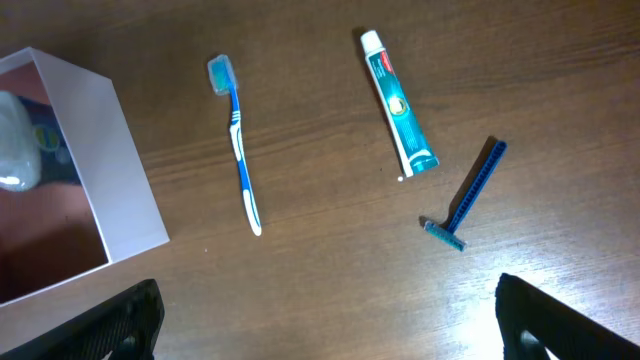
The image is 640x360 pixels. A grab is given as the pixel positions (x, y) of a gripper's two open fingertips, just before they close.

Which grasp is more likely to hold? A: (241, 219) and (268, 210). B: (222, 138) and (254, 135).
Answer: B

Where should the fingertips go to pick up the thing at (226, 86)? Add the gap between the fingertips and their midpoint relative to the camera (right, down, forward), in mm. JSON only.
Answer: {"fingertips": [[226, 150], [254, 143]], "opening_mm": 30, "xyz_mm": [-81, -34, 345]}

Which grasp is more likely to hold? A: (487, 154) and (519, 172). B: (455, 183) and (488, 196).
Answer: B

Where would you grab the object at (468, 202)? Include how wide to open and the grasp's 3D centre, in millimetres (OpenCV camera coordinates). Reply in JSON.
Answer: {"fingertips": [[453, 186], [486, 199]], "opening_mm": 35, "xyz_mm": [155, 14, 328]}

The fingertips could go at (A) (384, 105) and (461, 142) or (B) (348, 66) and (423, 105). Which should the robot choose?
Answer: B

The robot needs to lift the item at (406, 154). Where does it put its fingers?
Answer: [[373, 113], [415, 96]]

